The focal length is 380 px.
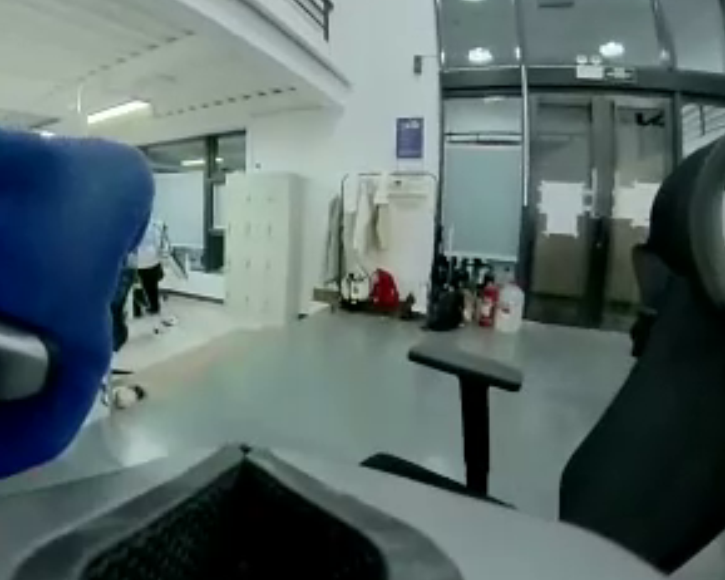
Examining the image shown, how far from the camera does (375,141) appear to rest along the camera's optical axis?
4.194 metres

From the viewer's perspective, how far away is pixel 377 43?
13.036ft

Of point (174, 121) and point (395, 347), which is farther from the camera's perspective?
point (174, 121)

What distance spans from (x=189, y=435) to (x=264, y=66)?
9.768ft

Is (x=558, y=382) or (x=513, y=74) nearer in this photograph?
(x=558, y=382)

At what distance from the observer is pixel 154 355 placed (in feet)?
9.879

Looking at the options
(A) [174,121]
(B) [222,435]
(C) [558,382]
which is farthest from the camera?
(A) [174,121]

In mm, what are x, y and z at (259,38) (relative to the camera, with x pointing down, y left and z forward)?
(-1930, 692, 2475)

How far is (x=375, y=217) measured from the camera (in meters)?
4.104

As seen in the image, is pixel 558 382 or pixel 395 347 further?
pixel 395 347

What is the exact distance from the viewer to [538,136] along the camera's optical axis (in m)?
4.030

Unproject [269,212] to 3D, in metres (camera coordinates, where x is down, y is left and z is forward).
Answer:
(-0.918, 1.063, 4.283)

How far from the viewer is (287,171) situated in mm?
4159

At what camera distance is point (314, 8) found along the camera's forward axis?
3.718 metres

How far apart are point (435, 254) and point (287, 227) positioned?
5.465 feet

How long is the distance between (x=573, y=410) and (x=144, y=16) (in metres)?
4.089

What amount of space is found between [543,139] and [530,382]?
268.1 cm

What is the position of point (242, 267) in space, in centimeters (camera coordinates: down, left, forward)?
(-27.6, 147.4, 451.2)

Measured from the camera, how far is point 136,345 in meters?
3.199

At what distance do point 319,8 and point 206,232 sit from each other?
11.631 ft

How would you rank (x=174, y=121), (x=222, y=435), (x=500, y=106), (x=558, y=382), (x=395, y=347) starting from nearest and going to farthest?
(x=222, y=435), (x=558, y=382), (x=395, y=347), (x=500, y=106), (x=174, y=121)

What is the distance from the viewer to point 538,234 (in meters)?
4.238

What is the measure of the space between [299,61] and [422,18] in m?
1.761
